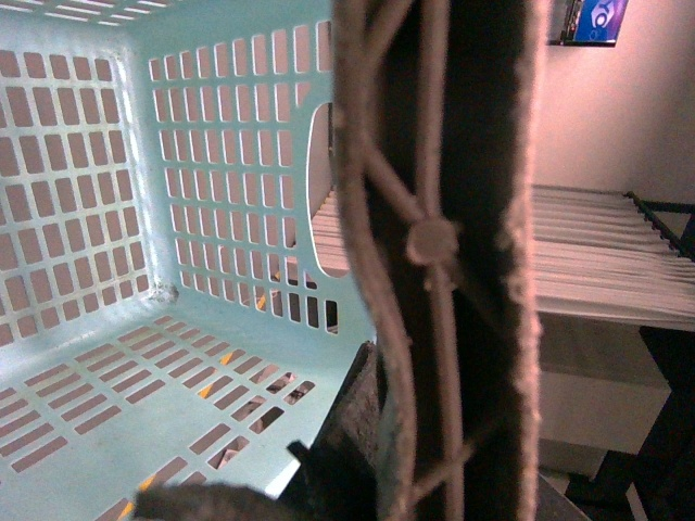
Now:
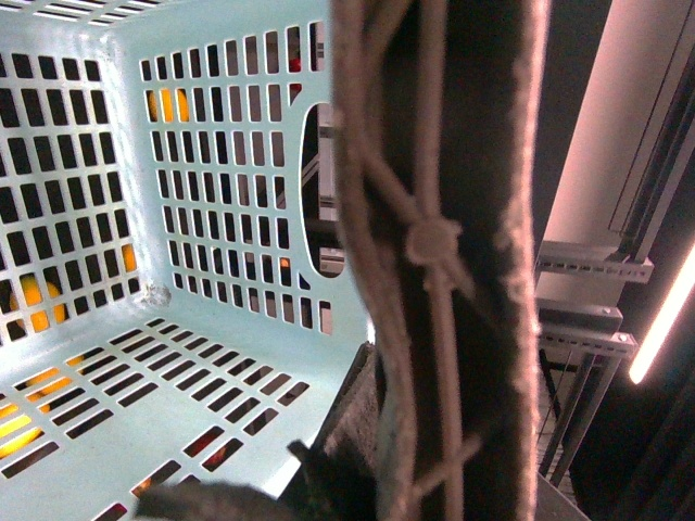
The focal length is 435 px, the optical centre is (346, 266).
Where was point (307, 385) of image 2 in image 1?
[313, 384]
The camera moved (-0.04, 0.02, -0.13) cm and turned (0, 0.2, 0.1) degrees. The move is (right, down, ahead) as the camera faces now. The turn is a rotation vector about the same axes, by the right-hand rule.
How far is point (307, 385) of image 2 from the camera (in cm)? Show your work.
In image 1: (313, 384)
Lens distortion: small
Corrected for the turn = (313, 384) rotated by (0, -0.2, -0.1) degrees = (312, 384)
Parallax in x = 312 - 307 = 5 px, too small to triangulate
Depth by eye ≈ 28.5 cm
